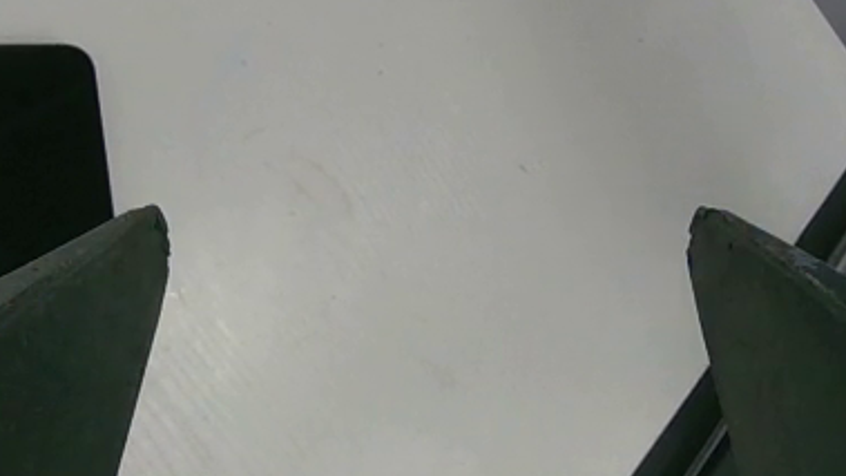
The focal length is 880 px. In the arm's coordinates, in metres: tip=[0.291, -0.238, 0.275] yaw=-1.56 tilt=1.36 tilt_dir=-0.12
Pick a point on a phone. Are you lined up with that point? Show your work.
Phone: pixel (12, 159)
Spot straight below the gripper: (95, 403)
Error right in the image ≈ -0.050 m
Error up in the image ≈ 0.093 m
Image right, in the arm's axes = (cos(yaw), sin(yaw)) = (cos(-1.56), sin(-1.56)) = (0.011, -1.000)
Image up, in the arm's axes = (-sin(yaw), cos(yaw)) = (1.000, 0.011)
Move = error right × image right + error up × image up = -0.050 × (0.011, -1.000) + 0.093 × (1.000, 0.011) = (0.092, 0.051) m
New position = tip + move = (0.291, -0.238) + (0.092, 0.051) = (0.383, -0.187) m
Length of the move = √(0.092² + 0.051²) = 0.105 m
Lined up (within 0.02 m)? 0.105 ≥ 0.02, so no
